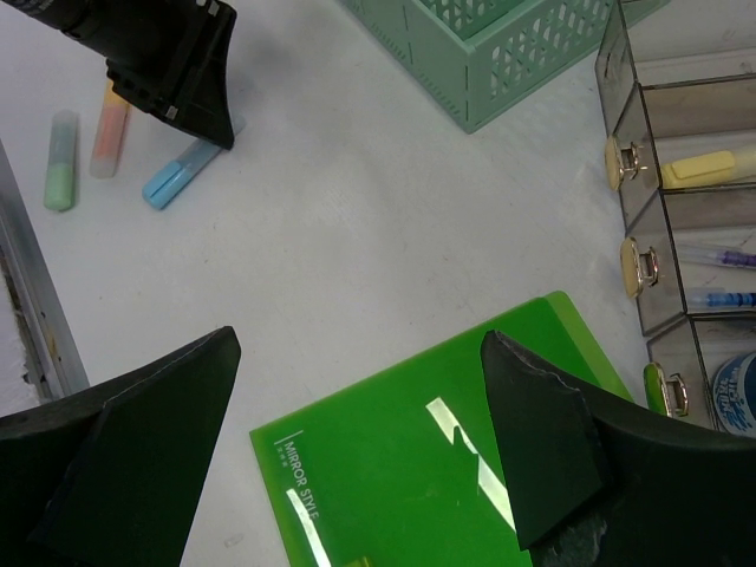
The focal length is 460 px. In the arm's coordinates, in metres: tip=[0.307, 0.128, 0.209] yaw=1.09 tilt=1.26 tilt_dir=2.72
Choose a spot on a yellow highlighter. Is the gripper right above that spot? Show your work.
Yellow highlighter: at (705, 170)
Going straight down, the gripper lands at: (411, 411)
Error right in the image ≈ 0.212 m
Error up in the image ≈ 0.160 m
Image right, in the arm's axes = (cos(yaw), sin(yaw)) = (cos(1.09), sin(1.09)) = (0.462, 0.887)
Image up, in the arm's axes = (-sin(yaw), cos(yaw)) = (-0.887, 0.462)
Move = error right × image right + error up × image up = 0.212 × (0.462, 0.887) + 0.160 × (-0.887, 0.462) = (-0.044, 0.262) m
New position = tip + move = (0.307, 0.128) + (-0.044, 0.262) = (0.263, 0.390) m
Length of the move = √((-0.044)² + 0.262²) = 0.266 m
Lined up (within 0.02 m)? 0.266 ≥ 0.02, so no
